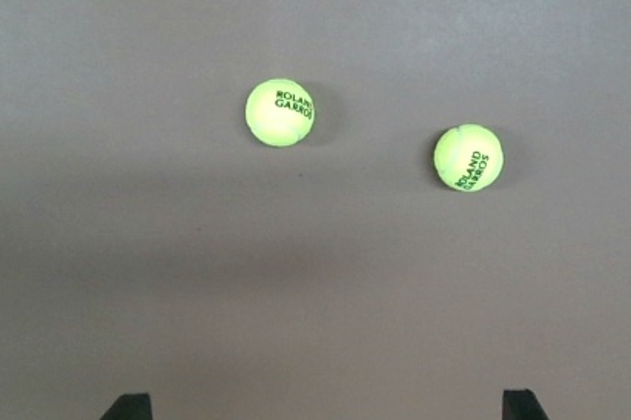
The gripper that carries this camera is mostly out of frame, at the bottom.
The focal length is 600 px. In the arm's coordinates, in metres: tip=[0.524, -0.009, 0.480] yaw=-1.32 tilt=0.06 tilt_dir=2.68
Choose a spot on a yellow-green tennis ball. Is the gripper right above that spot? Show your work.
Yellow-green tennis ball: pixel (467, 157)
Where the gripper would land: (371, 168)
Offset right in the image ≈ 0.095 m
Offset up in the image ≈ 0.018 m
Image right, in the arm's axes = (cos(yaw), sin(yaw)) = (cos(-1.32), sin(-1.32)) = (0.248, -0.969)
Image up, in the arm's axes = (-sin(yaw), cos(yaw)) = (0.969, 0.248)
Move = offset right × image right + offset up × image up = 0.095 × (0.248, -0.969) + 0.018 × (0.969, 0.248) = (0.041, -0.088) m
Target = tip + move = (0.524, -0.009) + (0.041, -0.088) = (0.565, -0.097) m
Distance to move = √(0.041² + (-0.088)²) = 0.097 m
Lined up (within 0.02 m)? 0.097 ≥ 0.02, so no
